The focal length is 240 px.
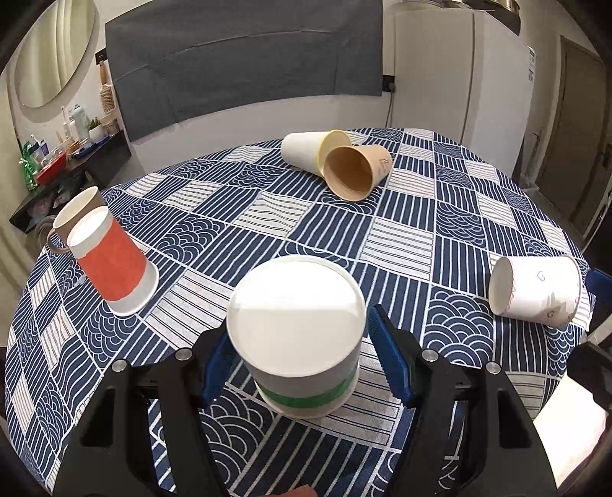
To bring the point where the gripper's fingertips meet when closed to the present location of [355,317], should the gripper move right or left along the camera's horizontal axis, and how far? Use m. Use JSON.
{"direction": "right", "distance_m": 0.019}

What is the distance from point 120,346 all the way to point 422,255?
31.0cm

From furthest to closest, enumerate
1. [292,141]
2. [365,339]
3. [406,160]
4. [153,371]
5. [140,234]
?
[406,160] → [292,141] → [140,234] → [365,339] → [153,371]

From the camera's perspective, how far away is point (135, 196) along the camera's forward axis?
13.61 inches

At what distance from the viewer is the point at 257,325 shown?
0.267 ft

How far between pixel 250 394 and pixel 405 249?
0.642 ft

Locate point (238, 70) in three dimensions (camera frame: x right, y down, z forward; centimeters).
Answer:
(-25.7, -69.4, 69.4)

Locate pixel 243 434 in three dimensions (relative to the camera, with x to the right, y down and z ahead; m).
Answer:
(-0.041, 0.123, 0.116)

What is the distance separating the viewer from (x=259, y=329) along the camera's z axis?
0.08 meters

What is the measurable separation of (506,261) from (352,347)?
0.18 m

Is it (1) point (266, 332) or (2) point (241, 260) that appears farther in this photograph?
(2) point (241, 260)

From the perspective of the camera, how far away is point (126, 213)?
309 mm

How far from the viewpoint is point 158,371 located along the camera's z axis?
6.0 cm

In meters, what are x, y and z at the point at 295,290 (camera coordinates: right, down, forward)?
(-0.004, 0.016, 0.091)

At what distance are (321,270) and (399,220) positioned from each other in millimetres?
198

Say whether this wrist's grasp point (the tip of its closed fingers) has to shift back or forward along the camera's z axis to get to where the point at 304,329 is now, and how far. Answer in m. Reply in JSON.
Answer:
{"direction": "back", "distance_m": 0.051}

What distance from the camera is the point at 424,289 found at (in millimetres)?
192

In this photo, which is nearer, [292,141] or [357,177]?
[357,177]

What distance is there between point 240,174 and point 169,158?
0.75 meters

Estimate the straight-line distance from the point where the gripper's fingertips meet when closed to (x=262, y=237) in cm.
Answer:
13.5

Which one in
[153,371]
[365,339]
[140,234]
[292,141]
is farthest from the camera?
[292,141]

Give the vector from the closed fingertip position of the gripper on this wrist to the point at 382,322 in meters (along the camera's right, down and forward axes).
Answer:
(0.035, -0.002, -0.032)

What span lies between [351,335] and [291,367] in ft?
0.08

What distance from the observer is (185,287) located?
20.4 cm

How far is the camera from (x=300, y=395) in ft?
0.28

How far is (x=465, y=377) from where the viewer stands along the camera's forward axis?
0.06 m

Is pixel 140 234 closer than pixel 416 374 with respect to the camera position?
No
